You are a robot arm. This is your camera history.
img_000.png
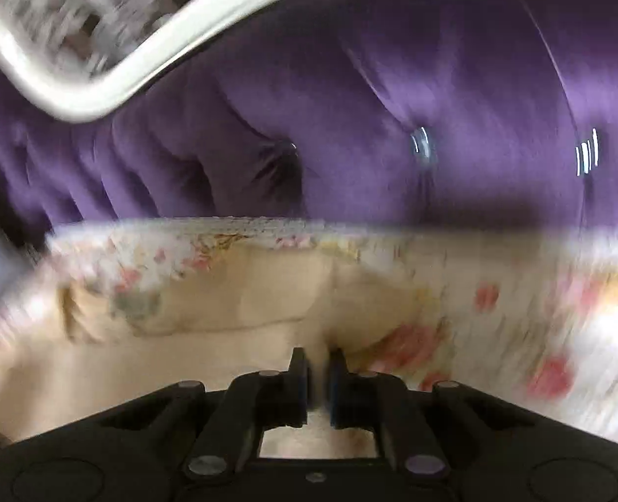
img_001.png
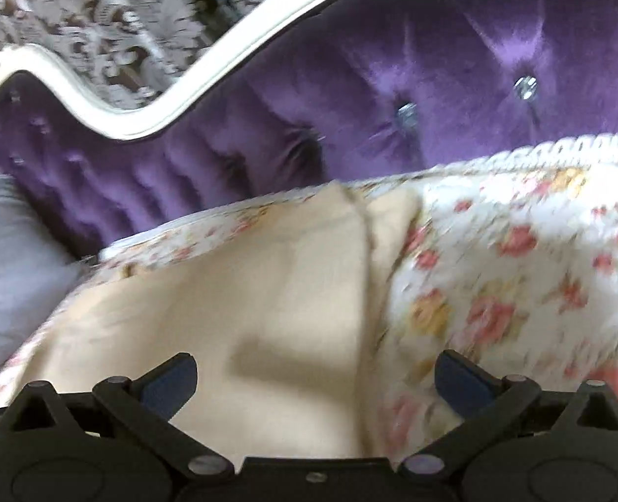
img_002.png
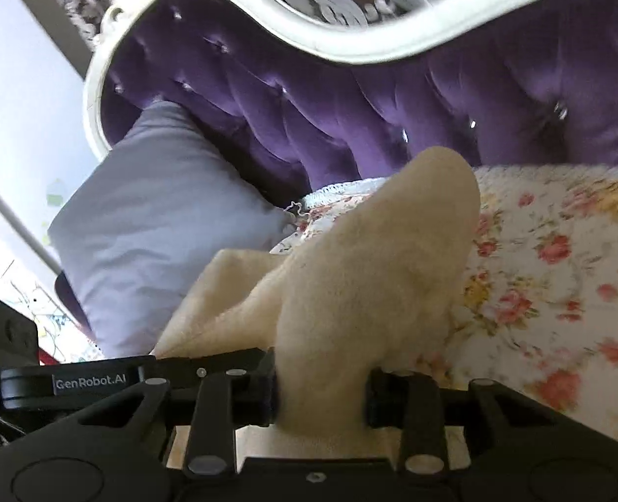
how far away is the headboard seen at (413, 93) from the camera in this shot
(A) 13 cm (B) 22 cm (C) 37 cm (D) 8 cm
(C)
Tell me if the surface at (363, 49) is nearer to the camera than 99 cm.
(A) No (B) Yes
(B)
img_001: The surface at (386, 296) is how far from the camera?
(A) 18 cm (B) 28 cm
(A)
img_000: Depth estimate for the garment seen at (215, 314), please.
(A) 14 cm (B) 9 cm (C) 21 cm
(C)
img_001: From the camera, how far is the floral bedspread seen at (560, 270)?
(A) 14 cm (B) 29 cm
(A)
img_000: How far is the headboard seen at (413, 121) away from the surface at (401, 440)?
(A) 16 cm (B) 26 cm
(A)
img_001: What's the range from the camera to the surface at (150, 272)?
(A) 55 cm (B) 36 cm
(B)
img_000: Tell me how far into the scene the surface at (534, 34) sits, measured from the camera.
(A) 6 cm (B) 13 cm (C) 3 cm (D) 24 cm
(B)
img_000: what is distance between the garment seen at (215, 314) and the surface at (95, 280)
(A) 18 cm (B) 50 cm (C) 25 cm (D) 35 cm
(A)
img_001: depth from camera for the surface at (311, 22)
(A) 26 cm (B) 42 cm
(A)
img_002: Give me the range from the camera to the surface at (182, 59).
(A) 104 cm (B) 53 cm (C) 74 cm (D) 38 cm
(B)
